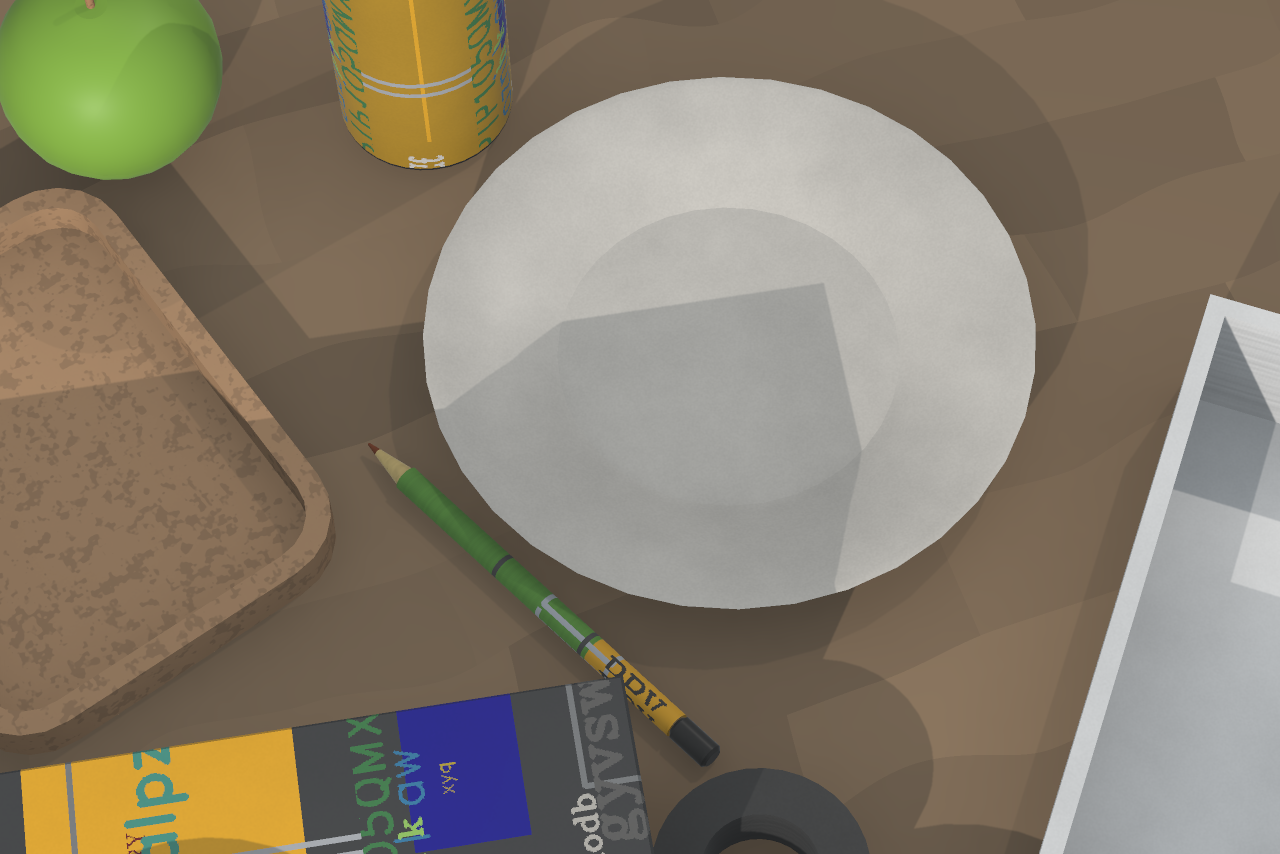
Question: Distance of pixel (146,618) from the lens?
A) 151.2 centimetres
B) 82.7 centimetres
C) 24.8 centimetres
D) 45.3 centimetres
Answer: B)

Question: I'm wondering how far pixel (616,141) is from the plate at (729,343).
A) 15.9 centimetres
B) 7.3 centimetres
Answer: B)

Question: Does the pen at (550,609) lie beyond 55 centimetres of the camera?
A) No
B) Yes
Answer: B)

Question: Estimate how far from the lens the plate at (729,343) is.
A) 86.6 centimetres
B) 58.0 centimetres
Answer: A)

